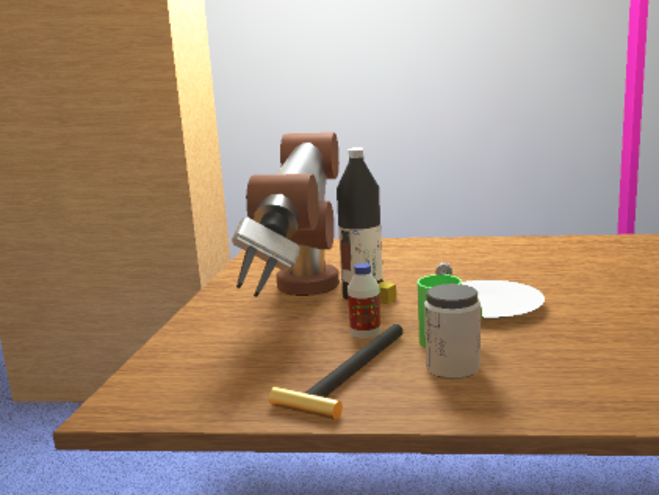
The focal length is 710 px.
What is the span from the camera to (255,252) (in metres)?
1.219

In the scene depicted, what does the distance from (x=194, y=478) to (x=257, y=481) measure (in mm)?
181

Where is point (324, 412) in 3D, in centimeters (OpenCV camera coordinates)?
(-0.6, 23.3, 100.3)

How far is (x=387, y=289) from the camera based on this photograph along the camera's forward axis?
144.3cm

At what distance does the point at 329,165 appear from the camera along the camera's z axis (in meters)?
1.585

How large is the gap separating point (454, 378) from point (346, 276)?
43.9 cm

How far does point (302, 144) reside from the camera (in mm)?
1583

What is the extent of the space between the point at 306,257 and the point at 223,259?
1.068 meters

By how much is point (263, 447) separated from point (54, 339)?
1.700 metres

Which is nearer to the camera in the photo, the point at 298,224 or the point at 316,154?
the point at 298,224

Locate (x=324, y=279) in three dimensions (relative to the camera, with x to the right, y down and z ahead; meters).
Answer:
(-0.009, 0.069, 1.537)

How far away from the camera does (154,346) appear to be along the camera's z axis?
4.325ft

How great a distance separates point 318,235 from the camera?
151.2 centimetres

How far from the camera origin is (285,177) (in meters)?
1.341

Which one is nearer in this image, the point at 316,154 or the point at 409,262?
the point at 316,154

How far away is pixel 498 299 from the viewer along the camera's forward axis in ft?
4.666
